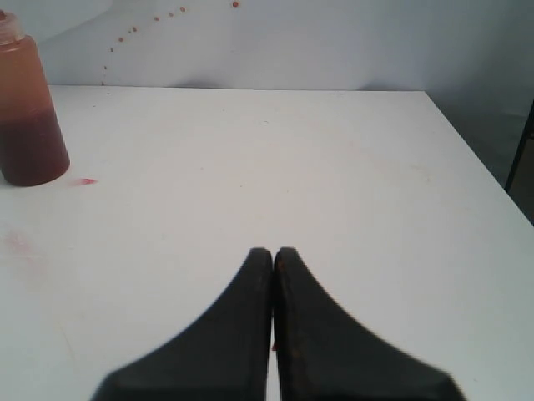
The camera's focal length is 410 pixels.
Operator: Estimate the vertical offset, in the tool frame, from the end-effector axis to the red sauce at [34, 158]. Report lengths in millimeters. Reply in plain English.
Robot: The up/down offset of the red sauce at [34, 158] from the tool axis, in the end effector's frame, is 56 millimeters down.
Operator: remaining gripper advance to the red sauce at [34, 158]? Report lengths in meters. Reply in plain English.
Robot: In the pointing direction, the distance still to close between the jaws and the red sauce at [34, 158] is 0.328 meters.
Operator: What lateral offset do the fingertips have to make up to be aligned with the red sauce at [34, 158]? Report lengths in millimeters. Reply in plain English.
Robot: The sideways correction needed to align the end effector with the red sauce at [34, 158] is 246 millimeters left.
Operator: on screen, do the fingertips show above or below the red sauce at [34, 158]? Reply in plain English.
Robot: In the camera image, the fingertips are below the red sauce at [34, 158].
